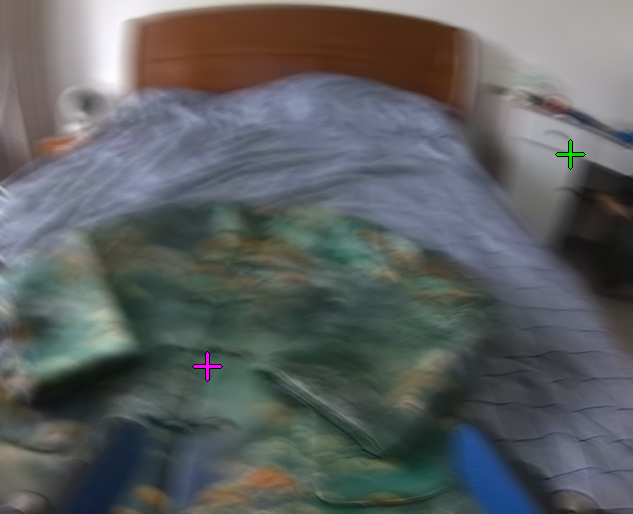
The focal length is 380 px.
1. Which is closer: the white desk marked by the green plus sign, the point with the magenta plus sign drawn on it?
The nearer one is the point with the magenta plus sign drawn on it.
